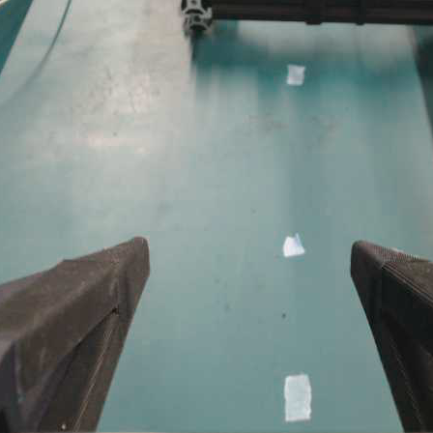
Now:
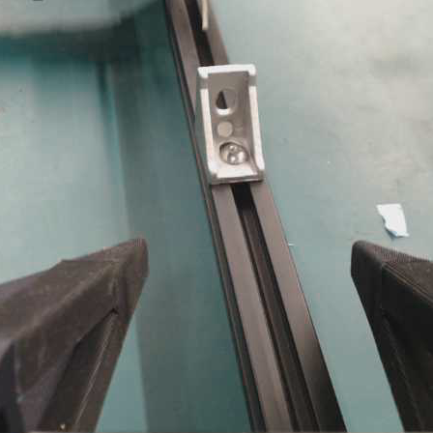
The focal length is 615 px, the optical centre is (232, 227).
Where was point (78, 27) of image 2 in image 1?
[388, 49]
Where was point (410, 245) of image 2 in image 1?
out of view
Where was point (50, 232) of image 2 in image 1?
[388, 240]
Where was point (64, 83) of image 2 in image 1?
[382, 104]
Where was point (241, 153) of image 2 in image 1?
out of view
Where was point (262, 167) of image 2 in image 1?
out of view
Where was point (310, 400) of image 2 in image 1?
out of view
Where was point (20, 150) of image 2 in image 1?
[354, 164]
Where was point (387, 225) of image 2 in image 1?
out of view
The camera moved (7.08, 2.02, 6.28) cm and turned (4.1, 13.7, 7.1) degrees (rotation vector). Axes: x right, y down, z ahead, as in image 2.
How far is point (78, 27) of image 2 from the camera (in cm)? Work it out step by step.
Same point in image 1: (388, 49)
Lens distortion: small
With the camera's turn undone = (388, 49) rotated by (-4.1, -13.7, -7.1) degrees = (217, 92)
Shift in x = 217 - 78 = 139 px
Pixels from centre = 217 - 232 = -15 px
Depth = (focal length × move right - pixels from centre × move ahead) / shift = (615 × 7.08 - (-15) × 6.28) / 139 = (4354.2 - (-94.2)) / 139 = 4448.4 / 139 = 32.0 cm
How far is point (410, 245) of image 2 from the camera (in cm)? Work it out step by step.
Same point in image 1: out of view, so can't triangulate
Depth ≈ 23.5 cm
